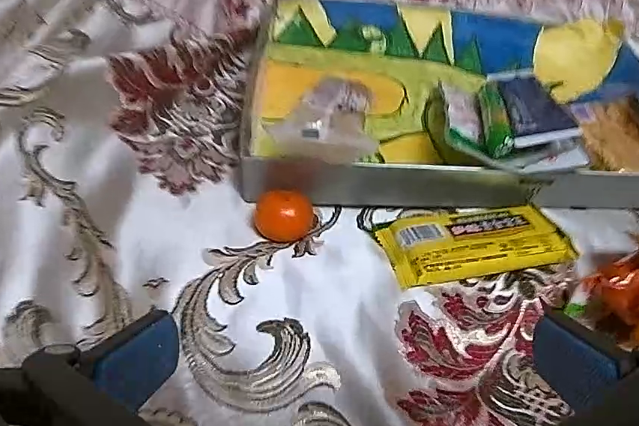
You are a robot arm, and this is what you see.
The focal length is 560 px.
When the yellow biscuit packet is moved to the small orange near (283, 217), does it go right or left in the photo?
Answer: Left
Compared to the yellow biscuit packet, is the bed cover near (0, 85) more to the left or to the right in this photo?
Answer: Left
Is the 6 cm finger gap wide enough to fit the small orange near (283, 217)?
Answer: Yes
in the photo, does the bed cover near (0, 85) have to go down or up to get to the yellow biscuit packet?
Answer: Down
Should the small orange near (283, 217) go down or up in the frame in order to reach the bed cover near (0, 85)?
Answer: Up
